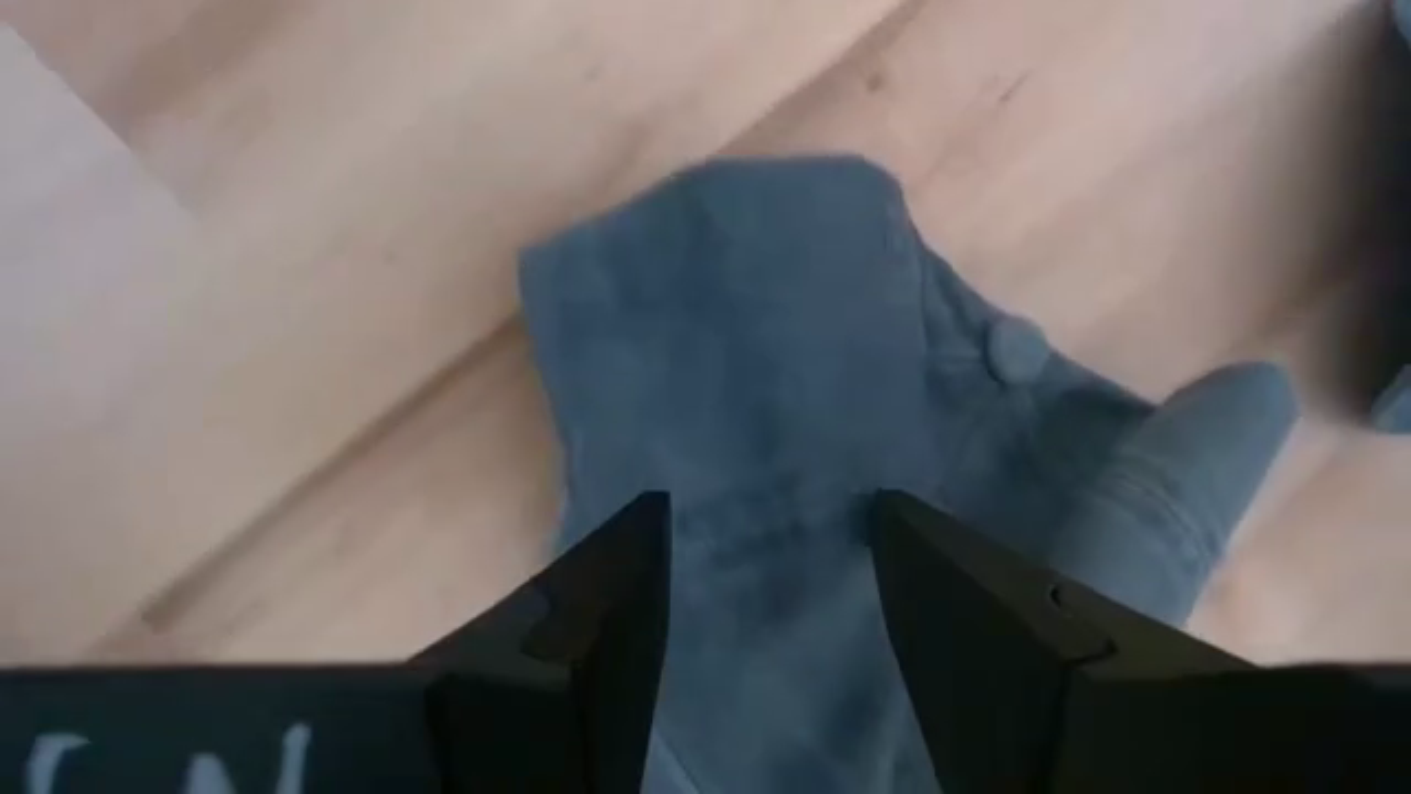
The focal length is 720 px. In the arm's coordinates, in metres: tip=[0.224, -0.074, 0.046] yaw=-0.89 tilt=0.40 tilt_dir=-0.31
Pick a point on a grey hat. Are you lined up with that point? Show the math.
Grey hat: at (770, 398)
Spot straight below the gripper: (712, 484)
Error right in the image ≈ 0.011 m
Error up in the image ≈ 0.017 m
Image right, in the arm's axes = (cos(yaw), sin(yaw)) = (cos(-0.89), sin(-0.89)) = (0.629, -0.777)
Image up, in the arm's axes = (-sin(yaw), cos(yaw)) = (0.777, 0.629)
Move = error right × image right + error up × image up = 0.011 × (0.629, -0.777) + 0.017 × (0.777, 0.629) = (0.020, 0.002) m
New position = tip + move = (0.224, -0.074) + (0.020, 0.002) = (0.244, -0.072) m
Length of the move = √(0.020² + 0.002²) = 0.02010 m
Lined up (within 0.02 m)? 0.02010 ≥ 0.02, so no
